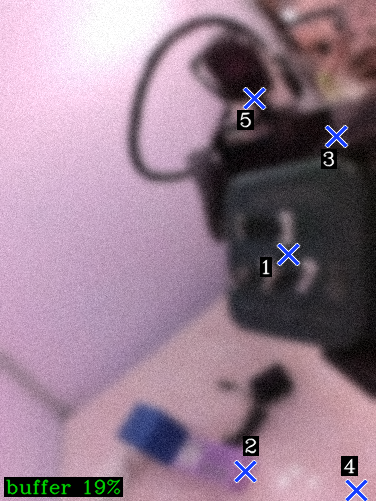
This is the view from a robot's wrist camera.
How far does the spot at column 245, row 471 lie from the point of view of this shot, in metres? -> 0.287
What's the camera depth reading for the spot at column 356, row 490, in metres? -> 0.206
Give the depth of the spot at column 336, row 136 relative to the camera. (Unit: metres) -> 0.081
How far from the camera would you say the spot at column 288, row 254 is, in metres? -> 0.090
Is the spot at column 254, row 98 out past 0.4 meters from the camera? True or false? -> False.
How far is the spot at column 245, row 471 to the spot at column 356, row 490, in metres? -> 0.127
